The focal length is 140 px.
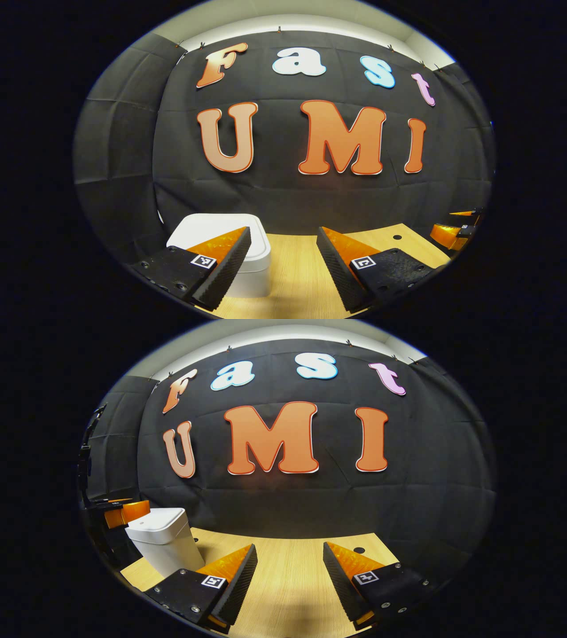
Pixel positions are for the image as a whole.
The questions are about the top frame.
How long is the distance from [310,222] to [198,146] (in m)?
0.648

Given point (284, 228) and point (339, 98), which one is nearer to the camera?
point (339, 98)

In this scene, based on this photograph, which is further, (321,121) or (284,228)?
(284,228)

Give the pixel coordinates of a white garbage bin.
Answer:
(248, 256)

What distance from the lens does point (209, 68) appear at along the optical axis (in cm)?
49.4

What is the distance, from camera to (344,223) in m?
0.561

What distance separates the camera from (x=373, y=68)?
41.5 centimetres

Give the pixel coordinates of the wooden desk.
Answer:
(297,271)

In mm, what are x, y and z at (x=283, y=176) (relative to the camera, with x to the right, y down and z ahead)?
(1, 71, 541)

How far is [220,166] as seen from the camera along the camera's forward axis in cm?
55.4

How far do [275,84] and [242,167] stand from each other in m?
0.401

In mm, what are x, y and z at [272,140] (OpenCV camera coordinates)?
(-42, -87, 521)

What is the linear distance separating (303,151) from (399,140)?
0.428 metres

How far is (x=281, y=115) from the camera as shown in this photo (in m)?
0.503

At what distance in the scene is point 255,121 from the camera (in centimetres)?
51.5

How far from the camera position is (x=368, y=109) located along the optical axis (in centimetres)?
45.6

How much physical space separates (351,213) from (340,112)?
1.617 feet

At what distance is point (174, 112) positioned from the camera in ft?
1.761
